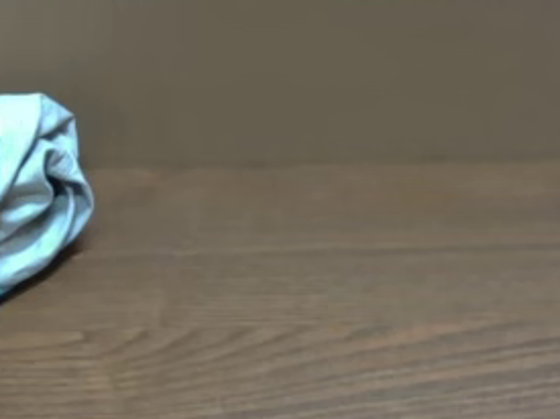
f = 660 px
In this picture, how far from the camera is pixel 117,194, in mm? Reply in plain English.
Pixel 117,194 lies at roughly 561mm from the camera.
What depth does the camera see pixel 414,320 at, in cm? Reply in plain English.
The camera sees pixel 414,320 at a depth of 41.6cm.
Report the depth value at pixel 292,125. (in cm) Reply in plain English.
From the lens, pixel 292,125 is about 60.7cm away.
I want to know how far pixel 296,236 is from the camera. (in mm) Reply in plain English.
In this image, the depth of pixel 296,236 is roughly 504mm.
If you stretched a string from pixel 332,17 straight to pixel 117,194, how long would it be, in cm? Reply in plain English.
Pixel 117,194 lies at a distance from pixel 332,17 of about 23.2cm.
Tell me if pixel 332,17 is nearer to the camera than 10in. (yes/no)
no
